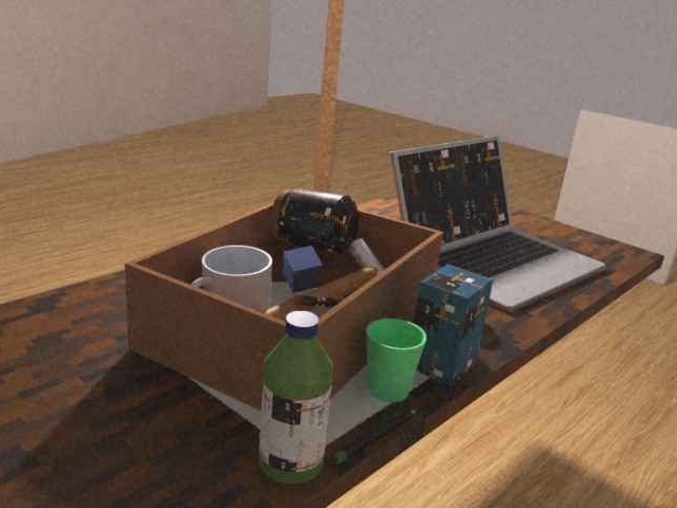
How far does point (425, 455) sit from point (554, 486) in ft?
1.136

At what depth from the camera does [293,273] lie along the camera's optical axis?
87.9cm

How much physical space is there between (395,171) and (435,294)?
1.283 ft

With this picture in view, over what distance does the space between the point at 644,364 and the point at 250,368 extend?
2080 millimetres

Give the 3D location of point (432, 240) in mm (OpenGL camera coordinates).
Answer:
(134, 19, -941)

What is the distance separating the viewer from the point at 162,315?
0.772m

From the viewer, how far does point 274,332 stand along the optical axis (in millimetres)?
689

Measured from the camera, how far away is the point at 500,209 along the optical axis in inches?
52.15

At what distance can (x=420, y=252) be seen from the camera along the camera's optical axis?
91.0 centimetres

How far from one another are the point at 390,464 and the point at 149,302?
1183 mm

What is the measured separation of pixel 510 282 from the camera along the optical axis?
1101 mm

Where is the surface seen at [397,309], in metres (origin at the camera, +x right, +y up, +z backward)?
(0.080, -0.076, -0.891)

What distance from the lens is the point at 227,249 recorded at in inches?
35.17

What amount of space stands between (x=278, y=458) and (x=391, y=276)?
0.976 ft

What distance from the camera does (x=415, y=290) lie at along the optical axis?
3.070 feet

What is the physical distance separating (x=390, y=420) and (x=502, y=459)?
48.94 inches

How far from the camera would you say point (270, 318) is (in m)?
0.690

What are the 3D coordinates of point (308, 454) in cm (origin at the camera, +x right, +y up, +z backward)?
(-2.9, -19.3, -62.8)
